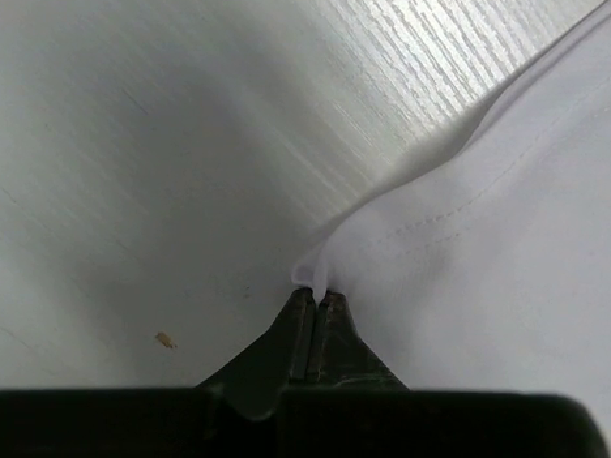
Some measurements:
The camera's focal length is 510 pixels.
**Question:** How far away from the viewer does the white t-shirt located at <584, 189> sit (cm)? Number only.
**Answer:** 13.8

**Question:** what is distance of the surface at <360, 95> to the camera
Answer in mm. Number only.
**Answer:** 130

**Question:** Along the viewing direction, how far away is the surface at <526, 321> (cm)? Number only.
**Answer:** 15.3

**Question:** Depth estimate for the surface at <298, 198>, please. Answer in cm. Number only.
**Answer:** 13.9

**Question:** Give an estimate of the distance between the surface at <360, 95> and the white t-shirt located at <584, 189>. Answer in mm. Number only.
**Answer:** 68

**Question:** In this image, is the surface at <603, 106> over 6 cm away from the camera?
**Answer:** yes

